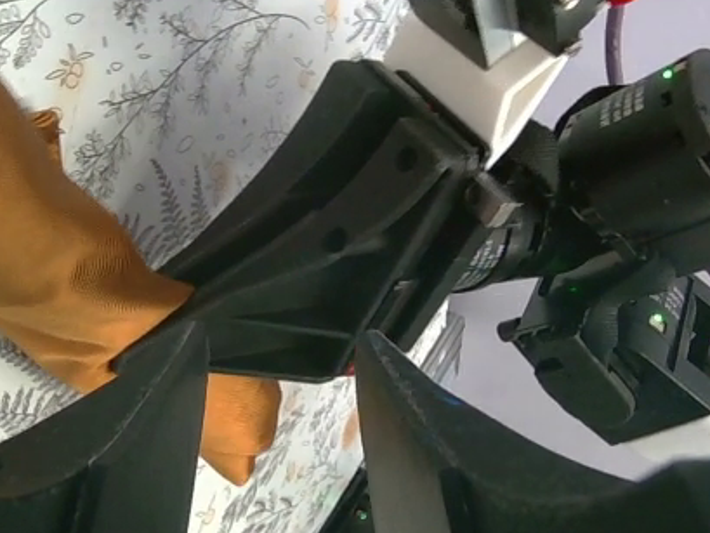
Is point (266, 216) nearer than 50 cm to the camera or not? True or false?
true
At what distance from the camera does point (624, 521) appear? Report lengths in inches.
Depth: 1.5 in.
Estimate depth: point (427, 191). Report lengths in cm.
It's about 20.4 cm away.
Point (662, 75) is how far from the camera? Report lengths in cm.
Its depth is about 24.0 cm.
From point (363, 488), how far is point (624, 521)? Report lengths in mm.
Roughly 615 mm.
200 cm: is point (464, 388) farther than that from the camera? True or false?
false
